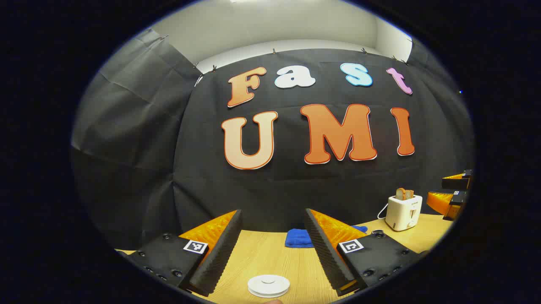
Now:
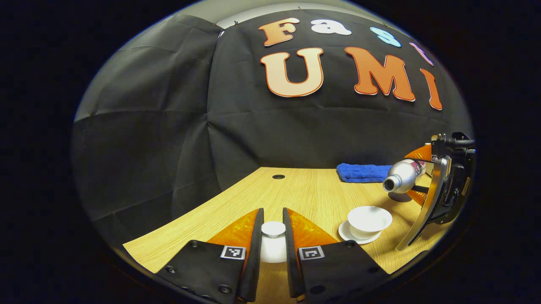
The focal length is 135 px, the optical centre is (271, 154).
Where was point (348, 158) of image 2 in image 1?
[299, 225]
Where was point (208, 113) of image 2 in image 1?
[174, 173]
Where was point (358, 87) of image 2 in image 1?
[309, 157]
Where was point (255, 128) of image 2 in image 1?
[212, 194]
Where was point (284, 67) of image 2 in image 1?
[240, 136]
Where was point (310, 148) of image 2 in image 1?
[260, 216]
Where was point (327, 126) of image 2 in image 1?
[276, 196]
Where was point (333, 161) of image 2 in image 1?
[283, 228]
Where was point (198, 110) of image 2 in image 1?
[165, 170]
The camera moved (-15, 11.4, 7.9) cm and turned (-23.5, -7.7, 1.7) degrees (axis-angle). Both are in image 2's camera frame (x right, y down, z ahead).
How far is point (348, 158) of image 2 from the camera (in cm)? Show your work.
Match in image 1: (299, 225)
Lens distortion: too large to triangulate
Depth by eye ≈ 59.7 cm
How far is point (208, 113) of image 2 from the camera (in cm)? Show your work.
Match in image 1: (174, 173)
Lens distortion: too large to triangulate
Depth by eye ≈ 67.8 cm
